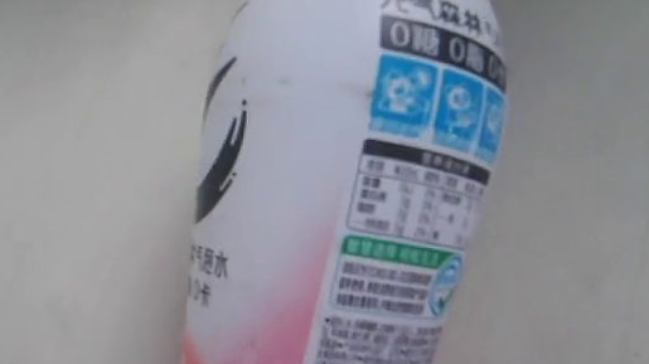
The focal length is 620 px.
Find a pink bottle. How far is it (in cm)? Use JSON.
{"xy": [301, 294], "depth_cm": 11.9}
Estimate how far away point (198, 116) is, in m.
0.188
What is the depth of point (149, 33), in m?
0.190
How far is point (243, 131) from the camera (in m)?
0.123
